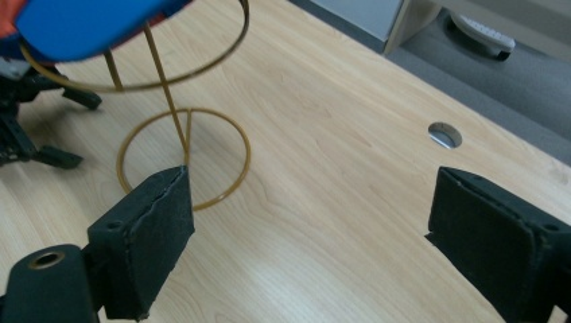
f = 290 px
(1) At what distance from the camera does the spot at (523, 175) appear, in cm? Format: JSON
Solution: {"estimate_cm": 39.4}
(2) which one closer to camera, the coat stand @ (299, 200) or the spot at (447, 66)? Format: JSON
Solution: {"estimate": null}
(3) Is a stand in the frame? Format: JSON
Solution: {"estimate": true}
